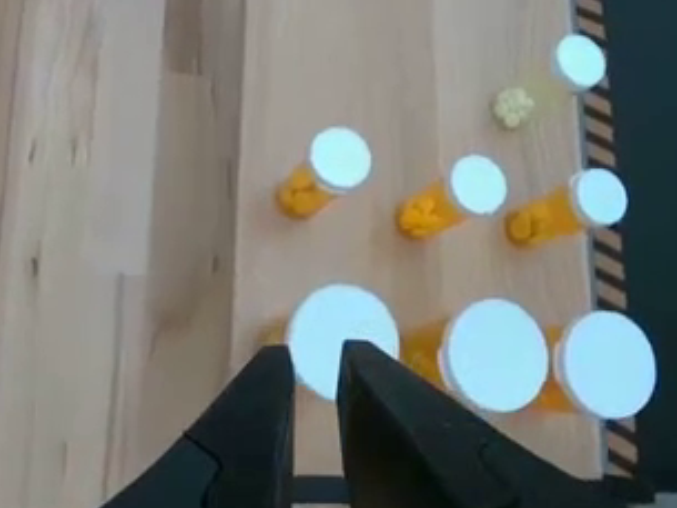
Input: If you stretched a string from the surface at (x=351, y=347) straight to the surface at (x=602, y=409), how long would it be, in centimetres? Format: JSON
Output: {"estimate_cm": 24.1}
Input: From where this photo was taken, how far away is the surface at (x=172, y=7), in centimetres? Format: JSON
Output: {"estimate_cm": 51.4}
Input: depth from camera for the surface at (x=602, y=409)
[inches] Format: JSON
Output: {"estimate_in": 12.5}
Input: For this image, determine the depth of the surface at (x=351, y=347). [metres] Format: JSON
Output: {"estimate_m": 0.106}
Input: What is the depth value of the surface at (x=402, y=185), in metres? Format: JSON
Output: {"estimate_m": 0.380}
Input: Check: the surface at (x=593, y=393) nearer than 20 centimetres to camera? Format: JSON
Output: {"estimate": false}
